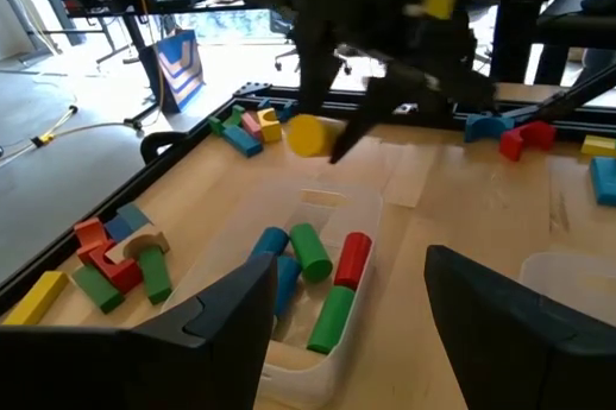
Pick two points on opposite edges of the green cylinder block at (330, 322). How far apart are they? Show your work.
Real size ≈ 6.2 cm
Endpoints: (319, 352), (344, 287)
Size in pixels = √((344 − 319)² + (352 − 287)²) = 70 px
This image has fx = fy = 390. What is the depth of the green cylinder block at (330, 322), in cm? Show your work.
Depth = focal length × real size / size in pixels = 390 × 6.2 / 70 = 34.5 cm
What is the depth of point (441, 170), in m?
0.515
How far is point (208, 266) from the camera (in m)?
0.437
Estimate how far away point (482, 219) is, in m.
0.434
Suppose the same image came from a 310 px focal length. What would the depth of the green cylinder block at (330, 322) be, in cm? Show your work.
Depth = focal length × real size / size in pixels = 310 × 6.2 / 70 = 27.5 cm
